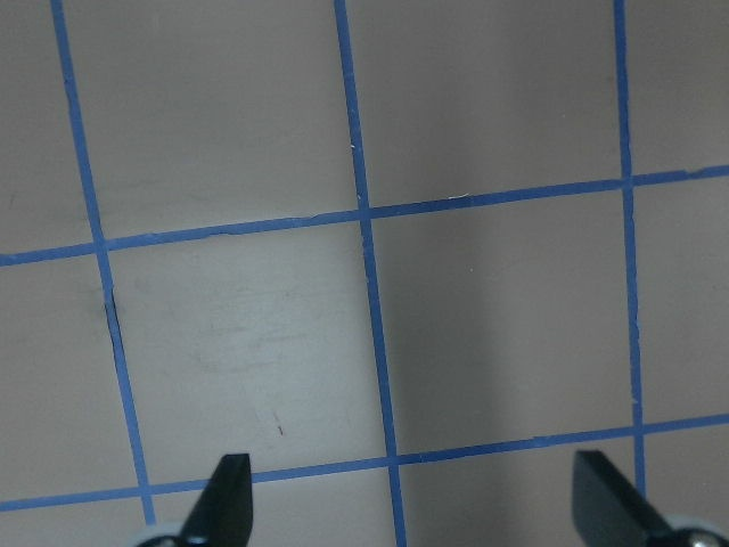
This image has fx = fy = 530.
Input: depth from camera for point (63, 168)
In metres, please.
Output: About 0.464 metres
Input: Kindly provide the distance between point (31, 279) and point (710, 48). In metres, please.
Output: About 0.642 metres
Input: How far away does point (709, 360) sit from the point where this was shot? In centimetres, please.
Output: About 50.1 centimetres
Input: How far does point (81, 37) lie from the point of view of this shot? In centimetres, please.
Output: About 45.0 centimetres
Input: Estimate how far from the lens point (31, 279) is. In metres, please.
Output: About 0.477 metres
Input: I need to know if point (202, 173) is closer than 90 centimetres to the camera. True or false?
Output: True
